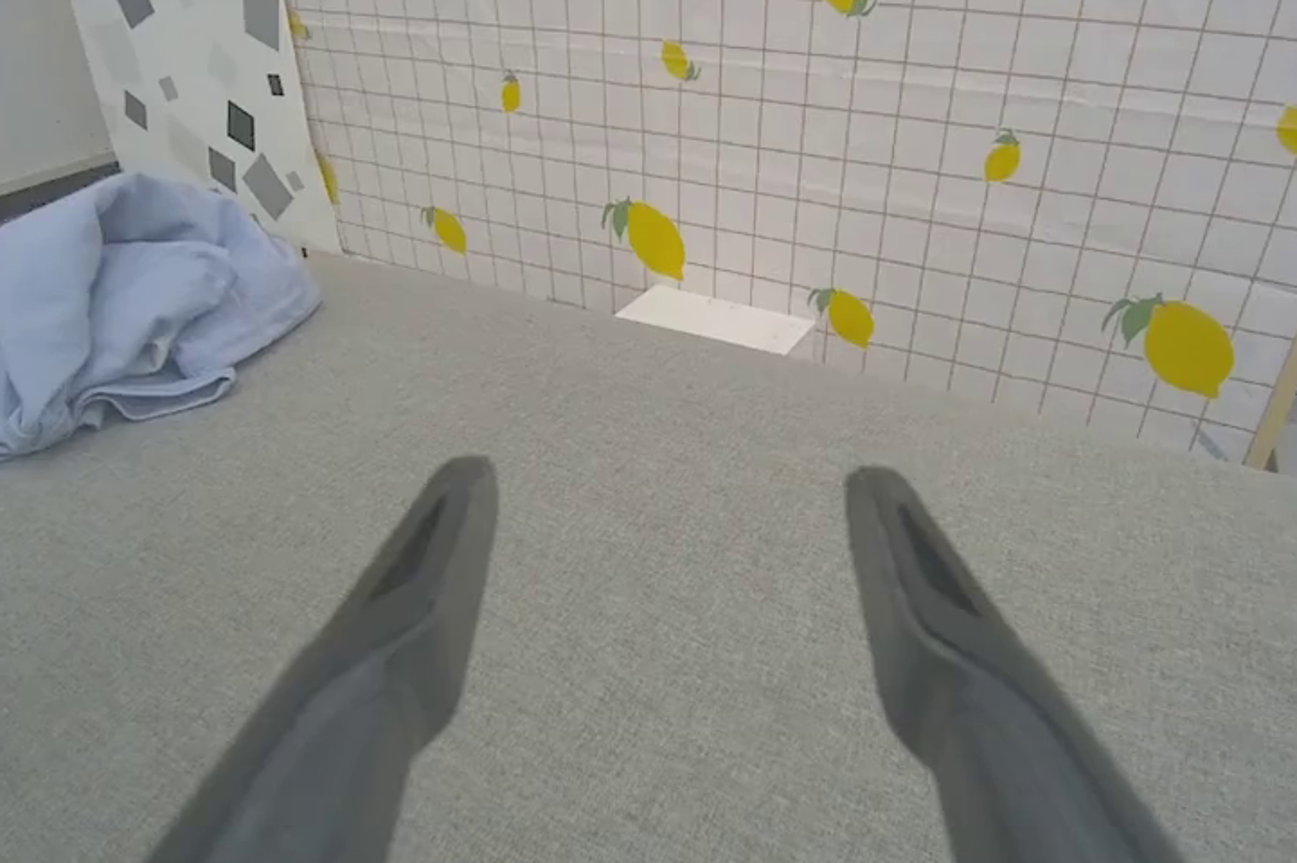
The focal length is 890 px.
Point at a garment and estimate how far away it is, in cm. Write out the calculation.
Pixel: (108, 310)
Endpoints: (70, 192), (149, 418)
Apparent size = sqrt((149 - 70)**2 + (418 - 192)**2) = 239 px
Physical size ~ 12.3 cm
Depth = focal length * physical size / apparent size = 890 * 12.3 / 239 = 45.8 cm
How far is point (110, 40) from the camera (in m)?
1.441
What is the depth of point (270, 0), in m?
1.223
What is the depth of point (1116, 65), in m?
0.778
